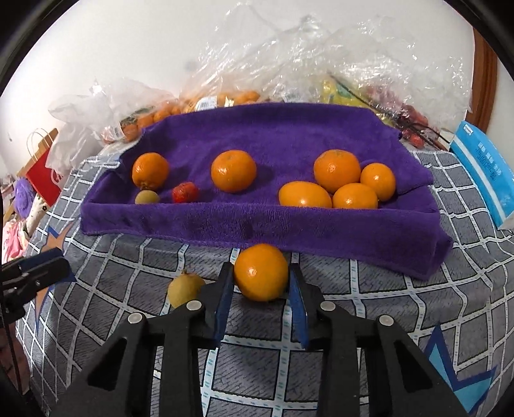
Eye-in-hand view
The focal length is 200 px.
To bring the red fruit at (186, 191) over to the orange at (261, 267), does the robot need to move it down or up in the image?
A) up
B) down
B

Is the red fruit at (186, 191) found to the left or right of the purple towel at (402, 236) in this wrist-cam image?
A) left
B) right
A

Can you confirm whether the orange at (261, 267) is wider than 6.8 cm?
A) No
B) Yes
A

Which direction, right or left, would a robot push the orange at (261, 267) to get it to the purple towel at (402, 236)?
A) left
B) right
B

